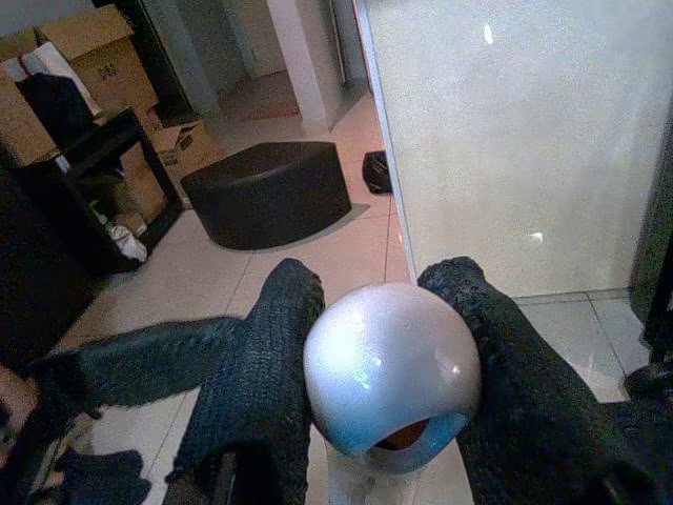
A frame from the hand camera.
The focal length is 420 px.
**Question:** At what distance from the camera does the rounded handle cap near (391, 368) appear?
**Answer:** It's roughly 6.2 cm from the lens.

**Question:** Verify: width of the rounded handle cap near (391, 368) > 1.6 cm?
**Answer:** yes

